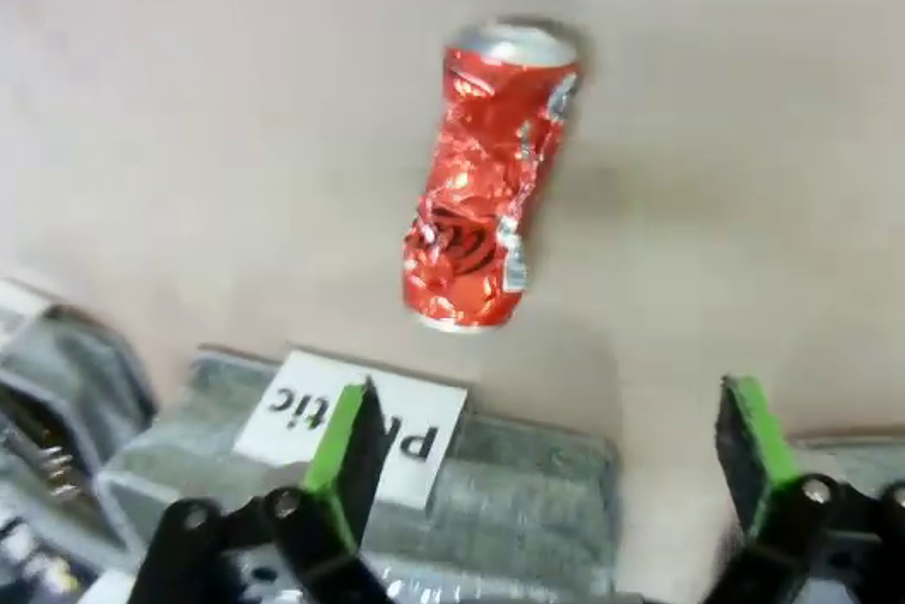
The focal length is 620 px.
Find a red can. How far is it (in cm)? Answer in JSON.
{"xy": [486, 178], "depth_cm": 24.7}
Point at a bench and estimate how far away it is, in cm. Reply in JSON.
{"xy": [844, 120], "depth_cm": 24.2}
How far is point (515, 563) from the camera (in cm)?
24.8
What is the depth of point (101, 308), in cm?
38.4
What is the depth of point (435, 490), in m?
0.282
